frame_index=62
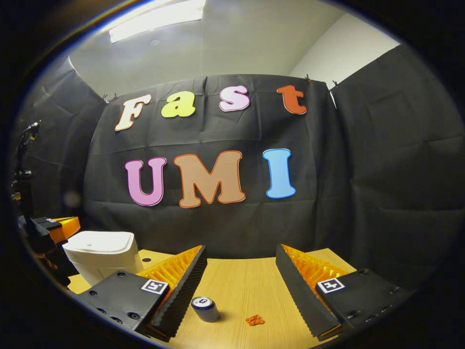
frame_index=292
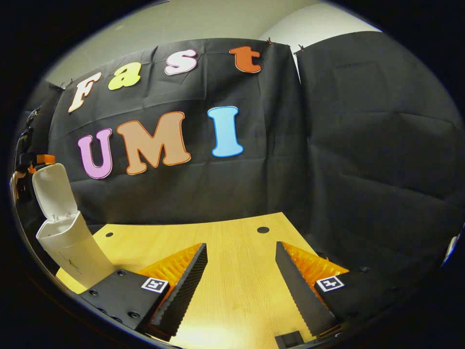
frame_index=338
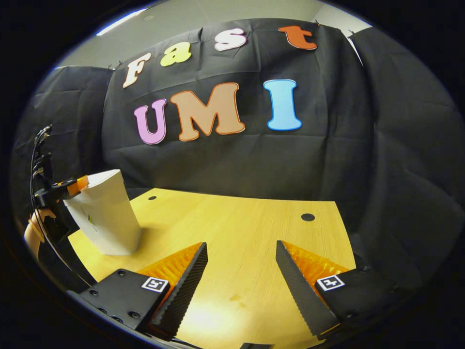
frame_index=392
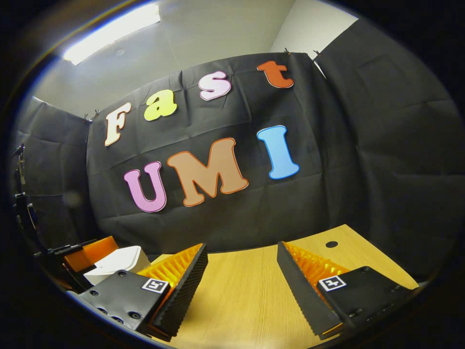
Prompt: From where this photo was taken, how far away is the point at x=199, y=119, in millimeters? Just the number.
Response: 820

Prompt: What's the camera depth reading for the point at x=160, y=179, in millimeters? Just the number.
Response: 813

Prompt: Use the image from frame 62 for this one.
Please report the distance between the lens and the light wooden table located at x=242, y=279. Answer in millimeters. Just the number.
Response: 532

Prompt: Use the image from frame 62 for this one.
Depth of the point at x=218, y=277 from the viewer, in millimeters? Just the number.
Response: 543

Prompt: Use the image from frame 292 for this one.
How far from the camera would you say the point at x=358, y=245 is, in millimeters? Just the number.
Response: 643

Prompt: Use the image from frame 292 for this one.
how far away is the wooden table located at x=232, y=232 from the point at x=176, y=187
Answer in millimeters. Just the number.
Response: 406

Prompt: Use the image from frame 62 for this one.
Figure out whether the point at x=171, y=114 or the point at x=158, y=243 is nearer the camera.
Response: point at x=158, y=243

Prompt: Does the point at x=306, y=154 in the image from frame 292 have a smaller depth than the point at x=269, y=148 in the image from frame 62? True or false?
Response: False

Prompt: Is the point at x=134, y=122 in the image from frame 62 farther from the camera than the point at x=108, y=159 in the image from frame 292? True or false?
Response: True

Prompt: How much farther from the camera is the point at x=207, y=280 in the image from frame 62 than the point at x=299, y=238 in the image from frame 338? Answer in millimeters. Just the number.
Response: 68

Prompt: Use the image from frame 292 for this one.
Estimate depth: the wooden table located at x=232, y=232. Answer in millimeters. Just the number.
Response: 682

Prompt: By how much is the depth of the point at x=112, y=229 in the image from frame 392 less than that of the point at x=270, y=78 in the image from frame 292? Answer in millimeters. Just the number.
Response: 147

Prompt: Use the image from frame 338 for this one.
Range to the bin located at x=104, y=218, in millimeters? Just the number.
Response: 320

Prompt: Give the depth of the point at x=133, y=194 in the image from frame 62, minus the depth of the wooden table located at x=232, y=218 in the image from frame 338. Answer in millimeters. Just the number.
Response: 172

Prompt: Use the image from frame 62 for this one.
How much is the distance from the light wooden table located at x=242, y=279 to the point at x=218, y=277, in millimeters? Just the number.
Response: 105

